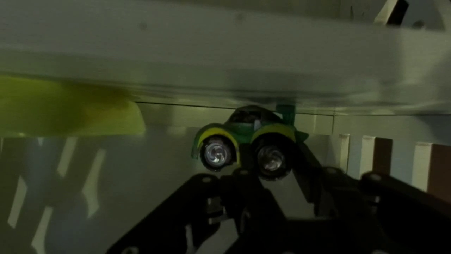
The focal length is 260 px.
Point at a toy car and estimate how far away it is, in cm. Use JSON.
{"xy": [254, 127], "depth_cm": 16.7}
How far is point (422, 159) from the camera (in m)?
0.179
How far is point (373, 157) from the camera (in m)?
0.234
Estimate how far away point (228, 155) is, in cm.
16.8
